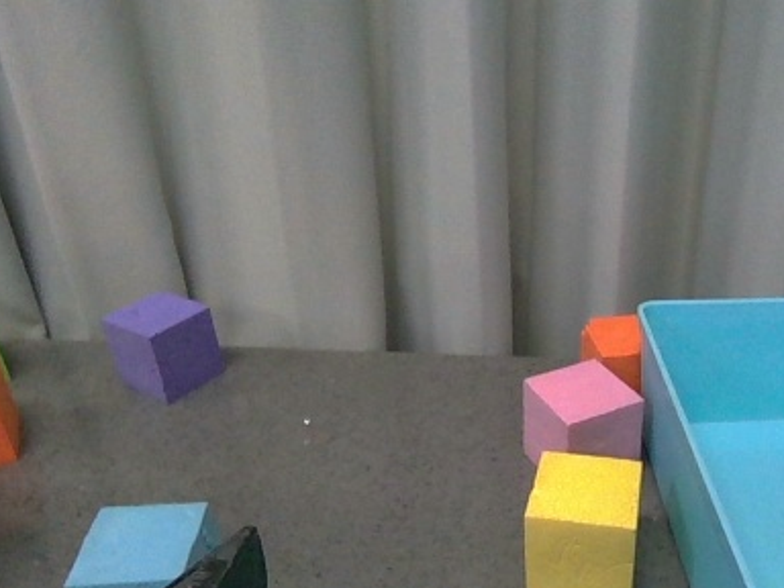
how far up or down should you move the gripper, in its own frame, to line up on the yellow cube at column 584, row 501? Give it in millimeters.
216 mm down
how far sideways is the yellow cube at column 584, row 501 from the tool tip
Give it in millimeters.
29 mm right
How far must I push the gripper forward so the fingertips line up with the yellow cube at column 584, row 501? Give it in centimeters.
approx. 27.3 cm
